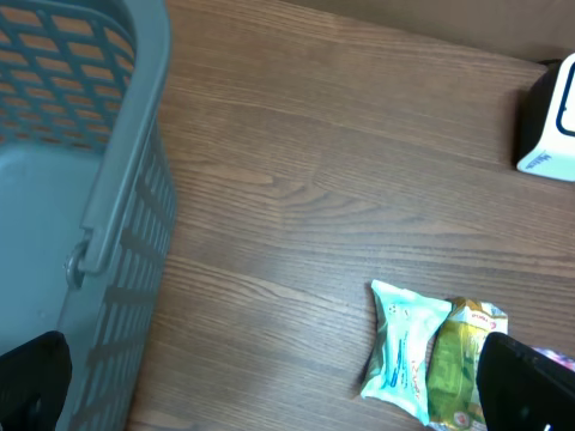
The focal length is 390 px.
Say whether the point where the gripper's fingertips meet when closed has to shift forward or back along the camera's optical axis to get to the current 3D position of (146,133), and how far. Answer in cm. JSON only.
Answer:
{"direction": "forward", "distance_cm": 8.9}

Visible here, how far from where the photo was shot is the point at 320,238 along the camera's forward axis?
0.462 meters

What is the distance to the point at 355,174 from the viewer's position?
48.5 centimetres

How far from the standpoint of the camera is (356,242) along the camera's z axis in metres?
0.463

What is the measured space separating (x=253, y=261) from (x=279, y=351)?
104mm

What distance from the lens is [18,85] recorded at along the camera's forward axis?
326 mm

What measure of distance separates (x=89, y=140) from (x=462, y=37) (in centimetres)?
49.8

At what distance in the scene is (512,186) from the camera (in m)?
0.495

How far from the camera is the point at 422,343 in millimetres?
411

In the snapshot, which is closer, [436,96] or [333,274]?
[333,274]

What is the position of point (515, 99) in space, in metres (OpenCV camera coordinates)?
(0.301, -0.153, 0.526)

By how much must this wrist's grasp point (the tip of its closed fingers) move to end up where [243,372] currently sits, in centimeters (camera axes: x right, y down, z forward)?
(-4.2, 13.7, 32.4)

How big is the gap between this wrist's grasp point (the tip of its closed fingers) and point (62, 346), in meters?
0.049

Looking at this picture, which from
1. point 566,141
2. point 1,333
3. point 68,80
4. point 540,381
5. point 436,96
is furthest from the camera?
point 436,96

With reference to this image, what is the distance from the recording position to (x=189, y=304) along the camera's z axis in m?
0.432

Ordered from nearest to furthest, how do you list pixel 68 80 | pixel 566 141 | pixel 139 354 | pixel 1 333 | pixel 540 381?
pixel 540 381
pixel 68 80
pixel 139 354
pixel 1 333
pixel 566 141

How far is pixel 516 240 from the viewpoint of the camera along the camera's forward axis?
0.478 metres

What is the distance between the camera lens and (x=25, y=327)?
0.405 meters

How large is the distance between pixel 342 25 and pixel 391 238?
30.2cm

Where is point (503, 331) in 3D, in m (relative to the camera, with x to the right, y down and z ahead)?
(0.224, 0.120, 0.411)

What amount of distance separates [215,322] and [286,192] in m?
0.173

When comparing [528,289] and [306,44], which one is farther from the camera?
[306,44]

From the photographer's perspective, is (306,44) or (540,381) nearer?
(540,381)

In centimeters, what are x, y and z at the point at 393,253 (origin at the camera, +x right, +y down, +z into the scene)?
(12.4, 4.4, 46.3)

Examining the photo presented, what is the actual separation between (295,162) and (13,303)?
0.359 m

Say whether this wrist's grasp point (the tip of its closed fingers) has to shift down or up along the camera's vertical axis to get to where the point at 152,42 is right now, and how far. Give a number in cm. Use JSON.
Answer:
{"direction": "up", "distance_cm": 12.1}
